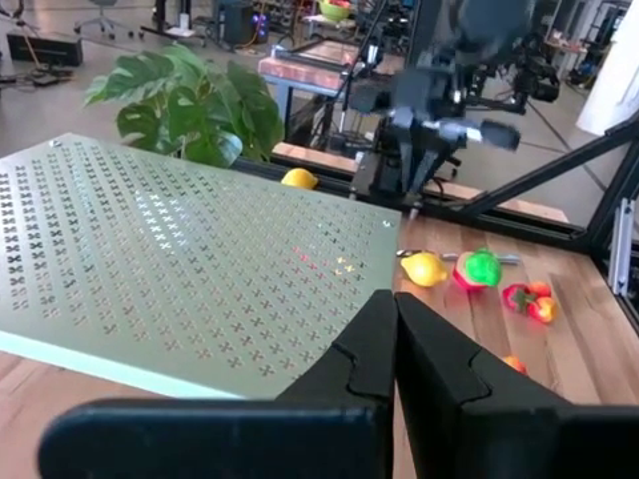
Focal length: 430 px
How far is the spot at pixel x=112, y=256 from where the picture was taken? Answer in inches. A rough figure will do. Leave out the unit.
11

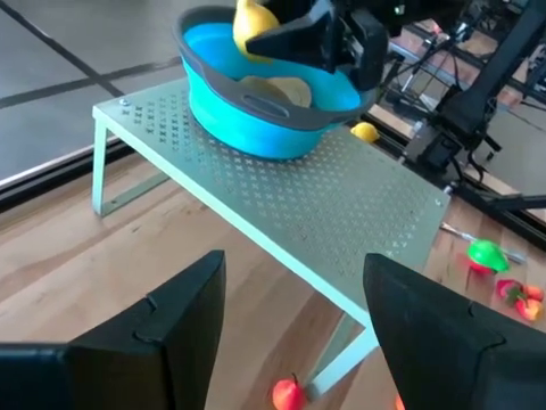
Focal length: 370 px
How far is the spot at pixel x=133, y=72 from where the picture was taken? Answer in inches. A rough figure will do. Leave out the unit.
88

